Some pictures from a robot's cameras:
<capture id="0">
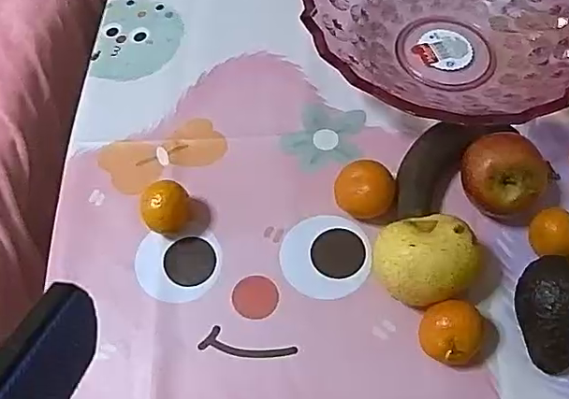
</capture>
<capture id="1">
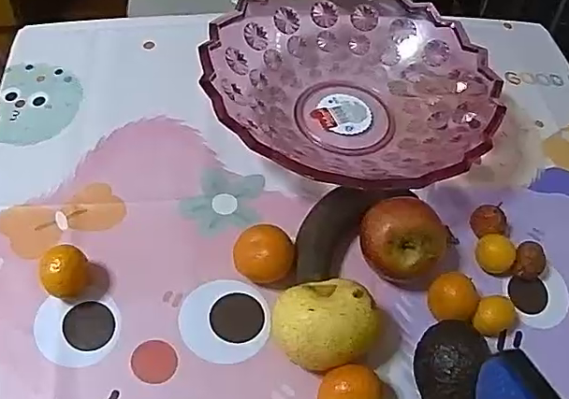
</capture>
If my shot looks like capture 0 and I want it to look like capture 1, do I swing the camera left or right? right
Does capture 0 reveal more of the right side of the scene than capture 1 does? no
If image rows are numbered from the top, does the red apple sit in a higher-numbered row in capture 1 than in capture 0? yes
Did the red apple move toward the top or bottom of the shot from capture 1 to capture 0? top
